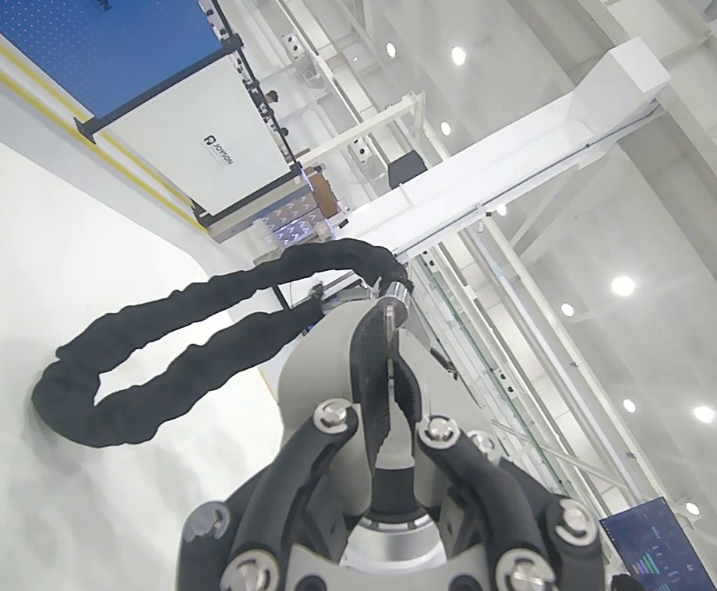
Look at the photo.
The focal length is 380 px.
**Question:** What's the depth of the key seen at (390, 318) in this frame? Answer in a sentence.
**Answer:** I'd estimate 0.4 ft.

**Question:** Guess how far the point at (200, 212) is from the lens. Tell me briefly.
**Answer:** Around 11.6 ft.

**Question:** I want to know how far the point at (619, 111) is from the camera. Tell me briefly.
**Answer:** Depth: 10.7 ft.

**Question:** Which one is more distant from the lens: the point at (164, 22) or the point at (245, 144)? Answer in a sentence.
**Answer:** The point at (245, 144) sits farther back.

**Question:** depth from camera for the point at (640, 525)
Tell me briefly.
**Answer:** 10.8 ft from the camera.

